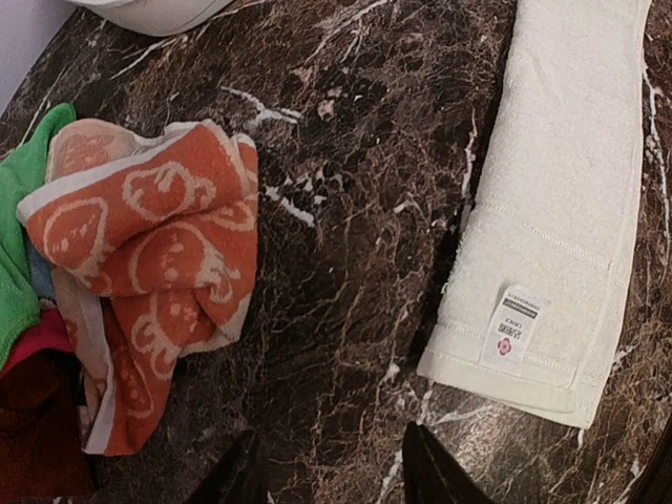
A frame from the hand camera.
> To tow the orange towel located at (145, 223) closer to the centre of the photo, which side of it should the rope be tied to, right or left?
Right
> Which direction, left or right, would you tug the small sage-green towel located at (24, 167) to get it farther from the middle of the image?
Left
